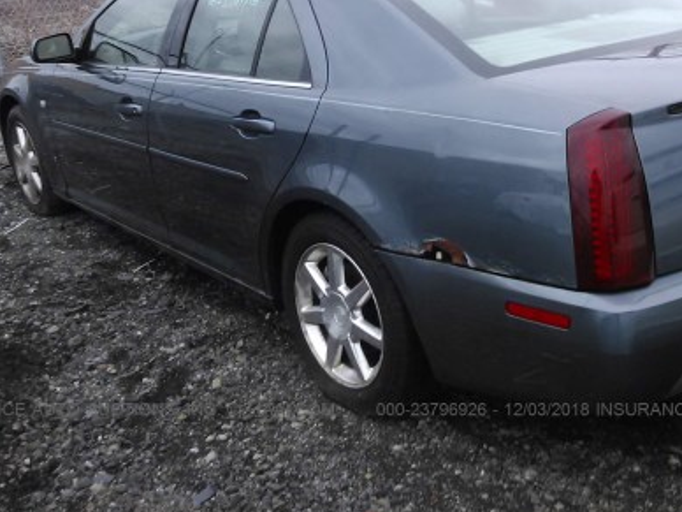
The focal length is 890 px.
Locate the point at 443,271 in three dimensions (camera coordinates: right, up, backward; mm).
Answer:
(298, -45, -2565)

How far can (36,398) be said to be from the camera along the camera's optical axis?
3565 mm

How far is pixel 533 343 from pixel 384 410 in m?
0.85

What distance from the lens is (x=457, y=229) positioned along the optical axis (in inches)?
98.0

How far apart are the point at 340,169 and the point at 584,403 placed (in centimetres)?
104

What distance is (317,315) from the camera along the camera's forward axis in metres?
3.22

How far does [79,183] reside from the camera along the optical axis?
190 inches

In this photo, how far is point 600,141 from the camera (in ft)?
7.24

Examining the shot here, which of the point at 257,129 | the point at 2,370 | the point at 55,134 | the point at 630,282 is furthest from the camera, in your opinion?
the point at 55,134

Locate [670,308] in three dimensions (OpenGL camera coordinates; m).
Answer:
(0.84, -0.13, -2.25)

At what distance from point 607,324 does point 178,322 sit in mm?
2339

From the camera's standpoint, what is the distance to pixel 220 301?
4.28m

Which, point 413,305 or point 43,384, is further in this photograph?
point 43,384

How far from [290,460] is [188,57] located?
176 centimetres

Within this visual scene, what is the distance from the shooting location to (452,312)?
2588 mm

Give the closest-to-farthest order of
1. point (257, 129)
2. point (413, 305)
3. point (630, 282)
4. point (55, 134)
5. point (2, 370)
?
point (630, 282) → point (413, 305) → point (257, 129) → point (2, 370) → point (55, 134)

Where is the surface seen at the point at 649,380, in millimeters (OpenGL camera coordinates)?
(803, -324, -2316)

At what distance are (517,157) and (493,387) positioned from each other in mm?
724

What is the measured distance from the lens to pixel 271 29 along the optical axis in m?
3.33

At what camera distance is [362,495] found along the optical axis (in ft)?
9.21

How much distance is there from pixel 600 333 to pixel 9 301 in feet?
10.7

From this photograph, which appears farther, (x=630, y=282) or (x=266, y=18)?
(x=266, y=18)

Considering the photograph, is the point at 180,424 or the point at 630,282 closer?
the point at 630,282
